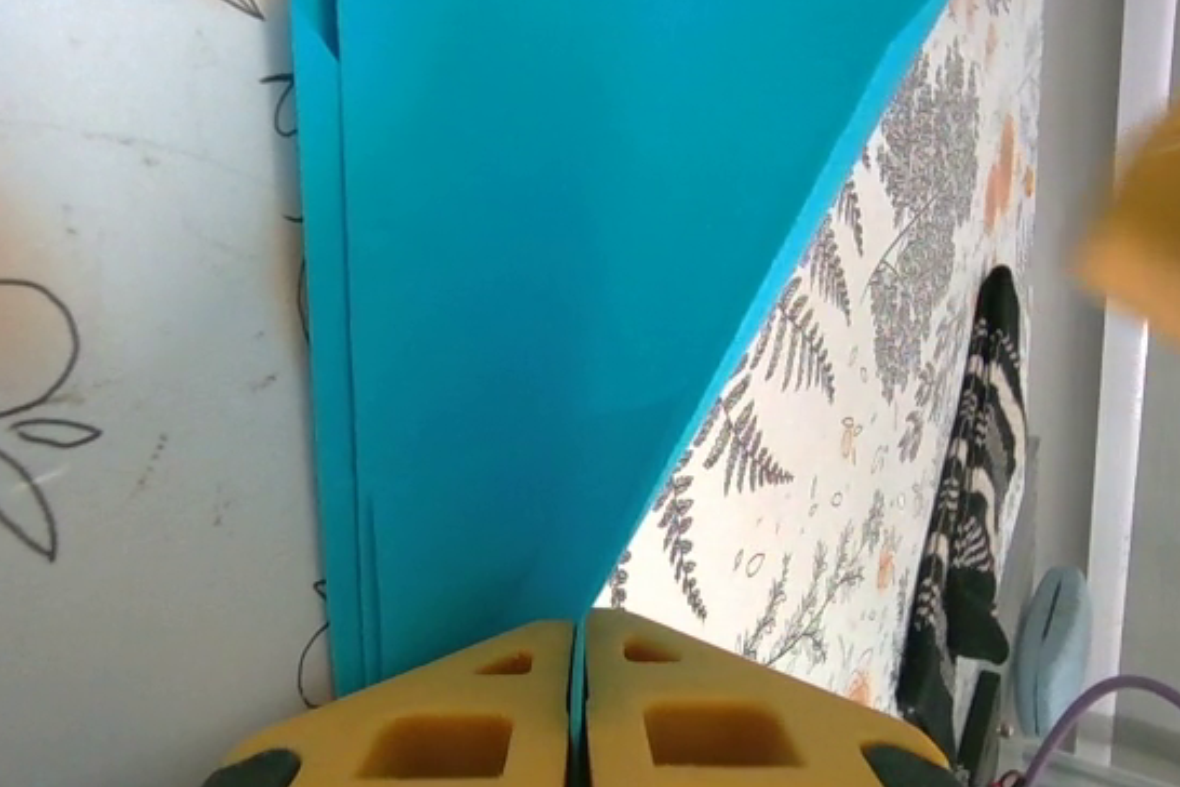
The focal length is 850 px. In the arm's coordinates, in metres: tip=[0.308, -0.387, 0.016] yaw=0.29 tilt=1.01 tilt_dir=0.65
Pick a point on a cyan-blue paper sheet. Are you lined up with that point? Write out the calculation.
Cyan-blue paper sheet: at (627, 35)
Spot straight below the gripper: (504, 631)
Offset right in the image ≈ -0.012 m (as if seen from straight overhead; perspective puts the point's pixel right of the landing spot)
Offset up in the image ≈ 0.061 m
Image right, in the arm's axes = (cos(yaw), sin(yaw)) = (cos(0.29), sin(0.29)) = (0.958, 0.286)
Image up, in the arm's axes = (-sin(yaw), cos(yaw)) = (-0.286, 0.958)
Move = offset right * image right + offset up * image up = -0.012 * (0.958, 0.286) + 0.061 * (-0.286, 0.958) = (-0.029, 0.055) m
New position = tip + move = (0.308, -0.387) + (-0.029, 0.055) = (0.279, -0.332) m
Length of the move = sqrt((-0.029)^2 + 0.055^2) = 0.062 m
Lined up (within 0.02 m)? 0.062 >= 0.02, so no
